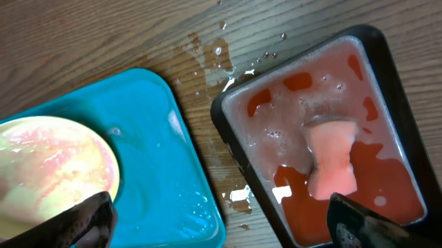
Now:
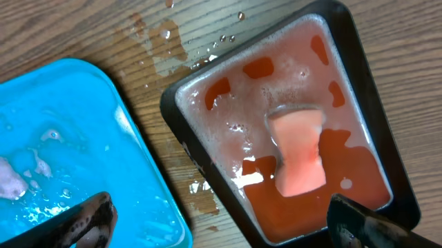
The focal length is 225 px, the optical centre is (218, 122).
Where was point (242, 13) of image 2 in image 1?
[284, 34]
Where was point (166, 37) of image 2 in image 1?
[217, 53]
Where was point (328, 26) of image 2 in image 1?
[363, 46]
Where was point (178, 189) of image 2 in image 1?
[216, 187]
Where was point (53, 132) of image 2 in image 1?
[116, 129]
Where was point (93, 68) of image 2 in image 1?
[155, 76]
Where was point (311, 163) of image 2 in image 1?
[343, 170]
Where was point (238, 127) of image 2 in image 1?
[275, 133]
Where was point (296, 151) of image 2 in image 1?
[329, 157]
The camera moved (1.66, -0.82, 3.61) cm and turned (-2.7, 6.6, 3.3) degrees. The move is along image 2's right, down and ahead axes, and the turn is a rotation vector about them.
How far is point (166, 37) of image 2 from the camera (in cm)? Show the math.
Same point in image 1: (217, 53)
Lens distortion: small
Without the rotation = (217, 53) rotated by (2.7, -6.6, -3.3) degrees = (186, 42)
Parallax in x = 186 - 166 = 20 px
Pixels from centre = 186 - 218 = -32 px
Depth = (focal length * move right - pixels from centre * move ahead) / parallax = (225 * 1.66 - (-32) * 3.61) / 20 = (373.5 - (-115.52)) / 20 = 489.02 / 20 = 24.5 cm
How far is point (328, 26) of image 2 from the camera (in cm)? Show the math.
Same point in image 1: (363, 46)
Lens distortion: small
Without the rotation = (363, 46) rotated by (2.7, -6.6, -3.3) degrees = (326, 32)
Parallax in y = 32 - 26 = 6 px, too small to triangulate
Depth by eye: about 21.2 cm
